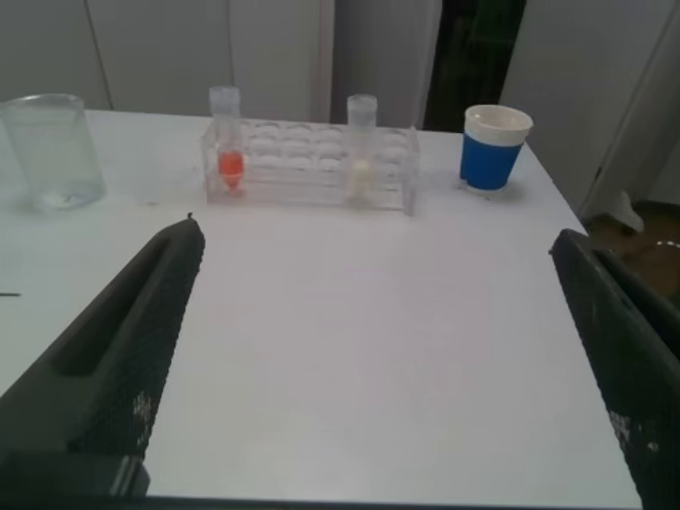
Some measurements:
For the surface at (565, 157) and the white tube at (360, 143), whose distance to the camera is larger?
surface at (565, 157)
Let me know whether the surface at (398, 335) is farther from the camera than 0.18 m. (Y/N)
Y
